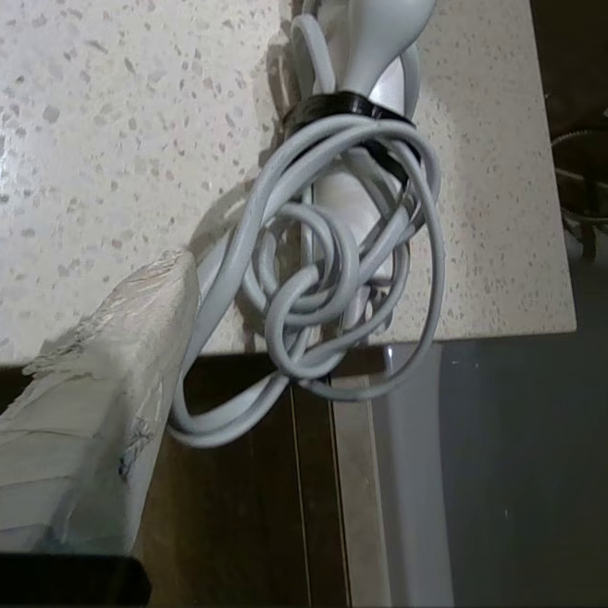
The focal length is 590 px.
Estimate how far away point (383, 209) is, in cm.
20.6
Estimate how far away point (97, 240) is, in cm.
18.1
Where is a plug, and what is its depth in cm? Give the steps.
Location: (390, 9)
Edges: (349, 30), (418, 36)
Apparent size = sqrt((418 - 349)**2 + (36 - 30)**2) = 69 px
Physical size ~ 2.4 cm
Depth = focal length * physical size / apparent size = 590 * 2.4 / 69 = 20.5 cm
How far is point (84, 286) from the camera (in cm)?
17.6
